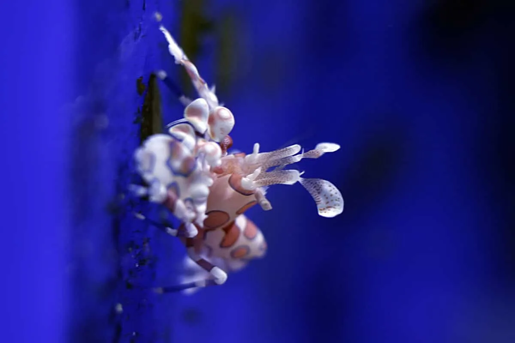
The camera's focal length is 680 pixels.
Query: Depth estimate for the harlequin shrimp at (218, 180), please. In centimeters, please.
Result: Close to 10.1 centimetres.
